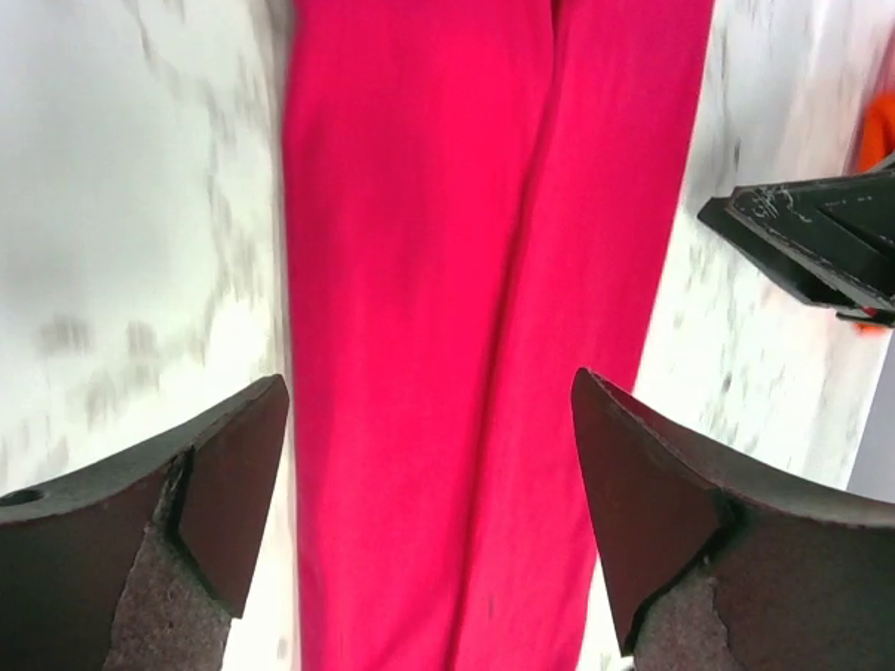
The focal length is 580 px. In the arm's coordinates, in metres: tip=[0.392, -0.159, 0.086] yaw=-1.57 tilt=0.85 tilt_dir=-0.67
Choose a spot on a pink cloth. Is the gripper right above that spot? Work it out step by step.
Pink cloth: pixel (492, 110)
Going straight down, the gripper lands at: (316, 331)
Error right in the image ≈ 0.075 m
Error up in the image ≈ 0.077 m
Image right, in the arm's axes = (cos(yaw), sin(yaw)) = (cos(-1.57), sin(-1.57)) = (0.001, -1.000)
Image up, in the arm's axes = (-sin(yaw), cos(yaw)) = (1.000, 0.001)
Move = error right · image right + error up · image up = 0.075 · (0.001, -1.000) + 0.077 · (1.000, 0.001) = (0.077, -0.075) m
Goal = tip + move = (0.392, -0.159) + (0.077, -0.075) = (0.469, -0.234) m
Length of the move = √(0.077² + (-0.075)²) = 0.107 m
Lined up (within 0.02 m)? 0.107 ≥ 0.02, so no
